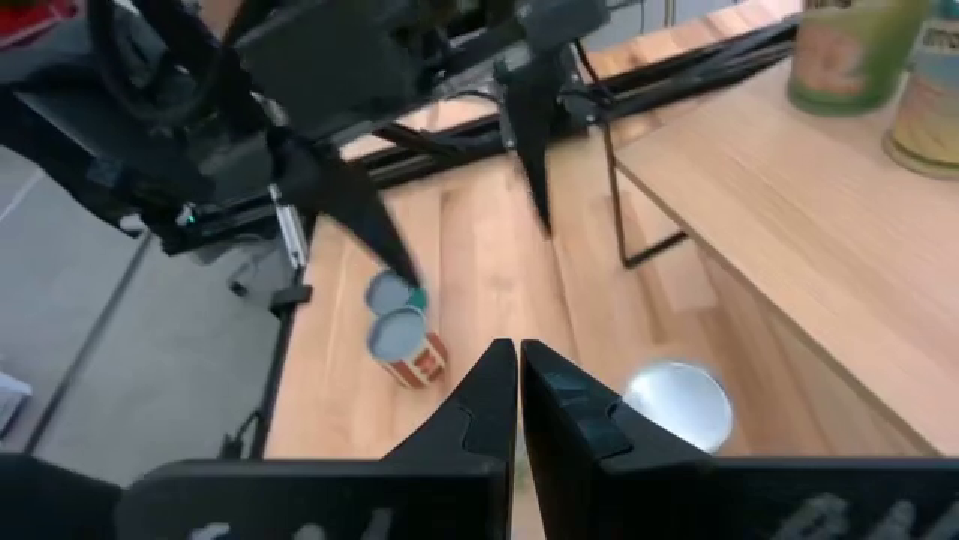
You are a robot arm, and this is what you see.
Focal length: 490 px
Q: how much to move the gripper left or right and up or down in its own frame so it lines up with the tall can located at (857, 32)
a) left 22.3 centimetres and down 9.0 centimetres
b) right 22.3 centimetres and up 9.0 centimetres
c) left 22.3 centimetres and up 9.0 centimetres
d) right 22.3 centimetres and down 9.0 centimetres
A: b) right 22.3 centimetres and up 9.0 centimetres
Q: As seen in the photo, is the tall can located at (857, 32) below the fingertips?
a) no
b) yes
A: a) no
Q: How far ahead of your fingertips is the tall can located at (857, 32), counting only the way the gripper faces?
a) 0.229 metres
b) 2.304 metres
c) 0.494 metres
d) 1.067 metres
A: a) 0.229 metres
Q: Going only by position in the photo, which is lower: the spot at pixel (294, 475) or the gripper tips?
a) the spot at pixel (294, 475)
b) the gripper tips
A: a) the spot at pixel (294, 475)
